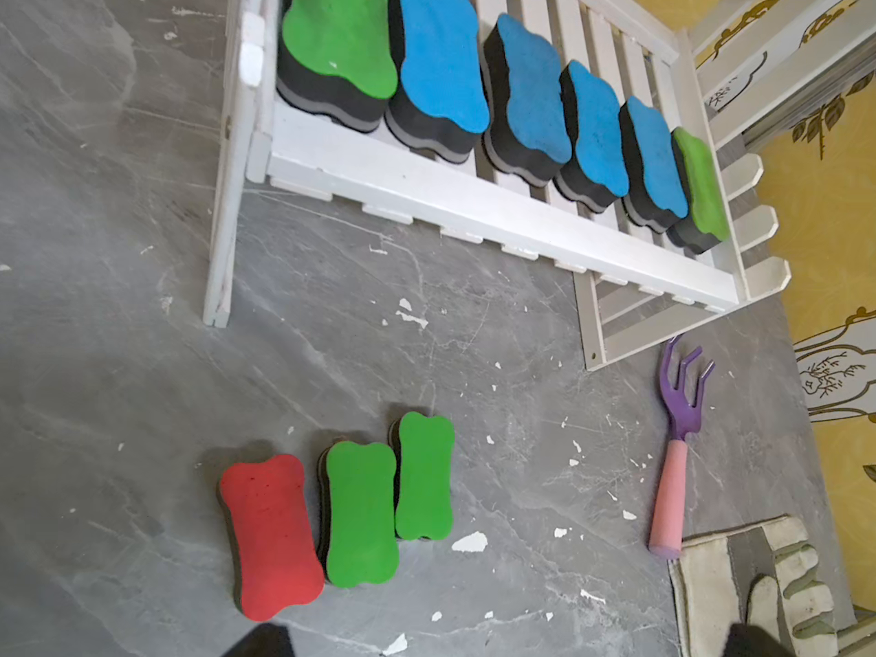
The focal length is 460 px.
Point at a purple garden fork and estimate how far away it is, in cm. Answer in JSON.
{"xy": [670, 504], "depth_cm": 40.1}
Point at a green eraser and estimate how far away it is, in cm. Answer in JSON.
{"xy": [426, 435], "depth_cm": 28.7}
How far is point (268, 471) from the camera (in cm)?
23.2
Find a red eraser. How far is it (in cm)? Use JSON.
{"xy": [261, 490], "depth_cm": 22.8}
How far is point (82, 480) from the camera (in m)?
0.207
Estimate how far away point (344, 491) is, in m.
0.249
